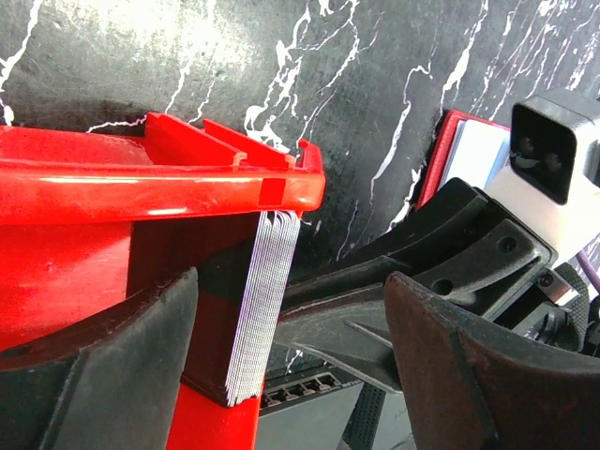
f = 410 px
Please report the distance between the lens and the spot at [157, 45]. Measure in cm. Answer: 14.1
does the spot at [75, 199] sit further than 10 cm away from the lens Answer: no
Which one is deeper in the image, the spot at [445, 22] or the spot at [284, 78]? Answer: spot at [445, 22]
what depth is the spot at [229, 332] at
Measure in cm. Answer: 14.5
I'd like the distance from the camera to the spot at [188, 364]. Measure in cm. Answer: 15.9
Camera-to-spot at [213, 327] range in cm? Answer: 14.9
